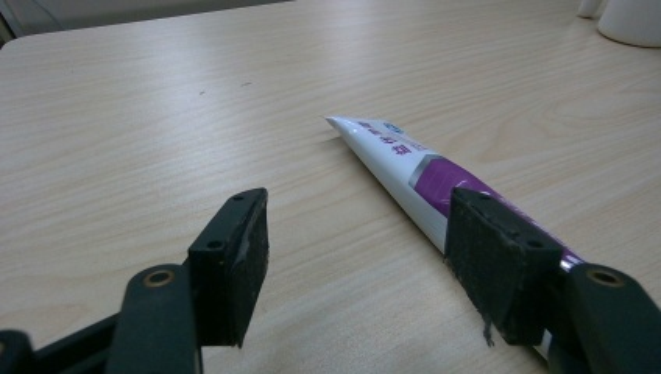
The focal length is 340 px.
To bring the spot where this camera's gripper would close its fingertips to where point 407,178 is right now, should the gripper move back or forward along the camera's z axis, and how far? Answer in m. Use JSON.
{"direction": "forward", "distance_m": 0.037}

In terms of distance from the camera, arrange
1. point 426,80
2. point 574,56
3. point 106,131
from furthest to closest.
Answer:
point 574,56, point 426,80, point 106,131

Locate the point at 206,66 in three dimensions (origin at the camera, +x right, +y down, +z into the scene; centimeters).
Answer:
(-10.3, -10.1, 28.1)

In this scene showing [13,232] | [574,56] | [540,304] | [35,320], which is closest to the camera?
[540,304]

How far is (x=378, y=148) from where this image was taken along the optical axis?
166 mm

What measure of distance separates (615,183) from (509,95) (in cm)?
9.8

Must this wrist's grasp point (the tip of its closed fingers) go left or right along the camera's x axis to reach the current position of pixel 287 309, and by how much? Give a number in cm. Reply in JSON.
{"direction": "left", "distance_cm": 2.6}

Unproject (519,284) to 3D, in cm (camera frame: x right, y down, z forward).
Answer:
(3.8, 1.9, 6.7)

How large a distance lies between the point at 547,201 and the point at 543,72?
0.17 m

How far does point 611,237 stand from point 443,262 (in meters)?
0.08

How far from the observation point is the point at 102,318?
0.12 meters

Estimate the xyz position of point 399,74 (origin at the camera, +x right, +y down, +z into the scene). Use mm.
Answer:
(56, -92, 274)

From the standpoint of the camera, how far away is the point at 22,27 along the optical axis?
1.13m

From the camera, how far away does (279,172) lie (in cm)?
18.4

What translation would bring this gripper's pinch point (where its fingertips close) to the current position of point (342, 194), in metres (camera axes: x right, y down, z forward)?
(-0.004, -0.004, 0.059)

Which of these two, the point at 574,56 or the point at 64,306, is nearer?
the point at 64,306

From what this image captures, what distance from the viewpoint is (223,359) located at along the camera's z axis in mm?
113

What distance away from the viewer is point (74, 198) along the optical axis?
0.17 meters

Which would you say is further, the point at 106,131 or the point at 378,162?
the point at 106,131

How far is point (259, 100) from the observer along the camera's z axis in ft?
0.79

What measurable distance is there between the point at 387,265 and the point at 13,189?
0.19 m

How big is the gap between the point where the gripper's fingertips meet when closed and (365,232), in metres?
0.04

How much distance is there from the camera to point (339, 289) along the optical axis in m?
0.13

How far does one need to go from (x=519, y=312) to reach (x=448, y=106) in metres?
0.19

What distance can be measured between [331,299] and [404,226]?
5.0 centimetres

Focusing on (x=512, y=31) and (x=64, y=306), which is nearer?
(x=64, y=306)

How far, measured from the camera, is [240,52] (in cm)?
30.3
